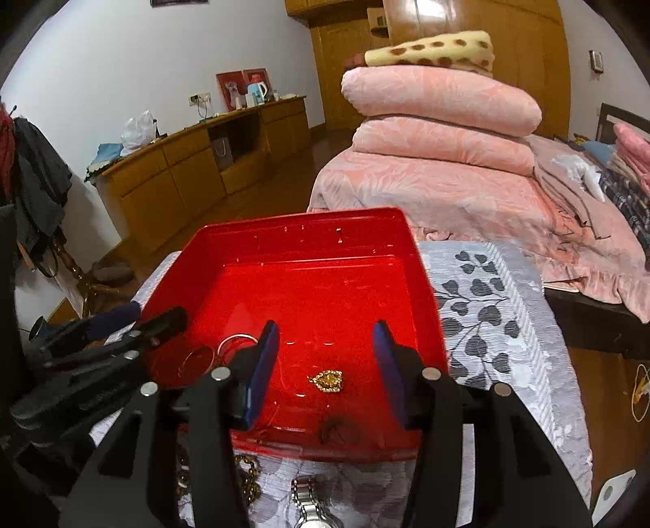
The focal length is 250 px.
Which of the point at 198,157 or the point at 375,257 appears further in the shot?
the point at 198,157

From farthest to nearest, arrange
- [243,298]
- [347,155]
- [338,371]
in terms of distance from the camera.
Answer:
[347,155], [243,298], [338,371]

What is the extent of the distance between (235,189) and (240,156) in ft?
1.262

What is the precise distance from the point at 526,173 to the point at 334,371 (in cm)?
81.8

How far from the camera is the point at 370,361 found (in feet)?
0.659

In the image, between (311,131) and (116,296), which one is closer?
(116,296)

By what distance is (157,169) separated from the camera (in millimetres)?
1171

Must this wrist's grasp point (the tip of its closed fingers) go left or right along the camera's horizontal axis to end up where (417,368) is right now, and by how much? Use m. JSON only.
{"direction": "right", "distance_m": 0.032}

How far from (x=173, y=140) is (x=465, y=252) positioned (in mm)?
1657

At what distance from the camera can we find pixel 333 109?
328.4cm

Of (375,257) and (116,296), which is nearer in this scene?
(375,257)

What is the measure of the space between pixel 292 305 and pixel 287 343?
0.049 meters

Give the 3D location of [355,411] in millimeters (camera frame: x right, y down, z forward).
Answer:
(22, 110, 166)

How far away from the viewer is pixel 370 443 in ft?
0.472

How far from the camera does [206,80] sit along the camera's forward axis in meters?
1.616

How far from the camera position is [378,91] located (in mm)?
612

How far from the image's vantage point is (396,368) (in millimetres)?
83

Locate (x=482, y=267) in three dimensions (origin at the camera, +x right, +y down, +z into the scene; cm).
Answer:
(18.9, 0.0, 25.9)

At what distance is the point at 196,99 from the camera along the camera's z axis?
161.8 cm

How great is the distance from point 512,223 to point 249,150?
7.037ft

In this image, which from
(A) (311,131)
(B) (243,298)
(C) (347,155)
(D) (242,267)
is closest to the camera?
(B) (243,298)

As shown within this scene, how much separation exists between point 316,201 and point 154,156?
3.853 ft

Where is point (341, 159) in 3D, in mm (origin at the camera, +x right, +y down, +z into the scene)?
(51, -354, 769)

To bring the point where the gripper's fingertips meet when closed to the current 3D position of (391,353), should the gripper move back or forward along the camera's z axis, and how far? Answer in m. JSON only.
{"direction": "back", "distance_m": 0.038}

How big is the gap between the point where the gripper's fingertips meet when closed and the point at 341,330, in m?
0.105

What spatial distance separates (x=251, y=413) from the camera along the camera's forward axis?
67 millimetres

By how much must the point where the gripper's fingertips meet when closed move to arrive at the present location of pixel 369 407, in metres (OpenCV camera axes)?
(0.032, 0.071, 0.038)
